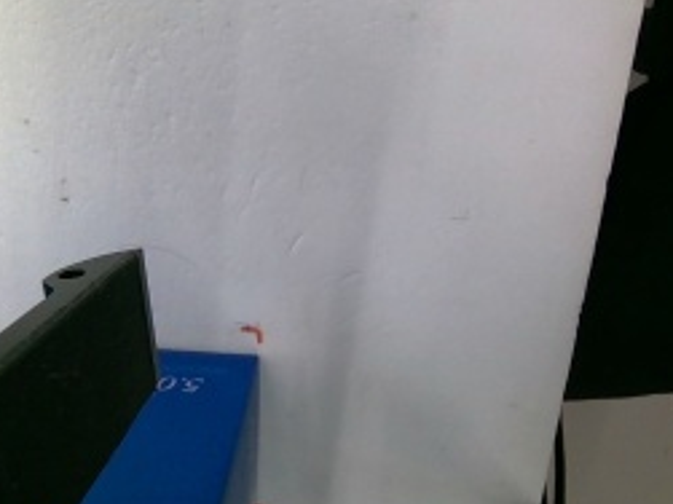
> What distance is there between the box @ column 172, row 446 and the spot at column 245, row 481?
45 millimetres.
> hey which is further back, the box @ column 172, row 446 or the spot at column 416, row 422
The spot at column 416, row 422.
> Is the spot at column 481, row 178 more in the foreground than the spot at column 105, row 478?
No.
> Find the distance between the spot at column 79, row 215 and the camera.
240 millimetres.
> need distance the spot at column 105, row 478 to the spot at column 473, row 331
155 millimetres.
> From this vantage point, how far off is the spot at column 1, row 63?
223 millimetres.
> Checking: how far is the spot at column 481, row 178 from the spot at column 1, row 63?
187 millimetres.
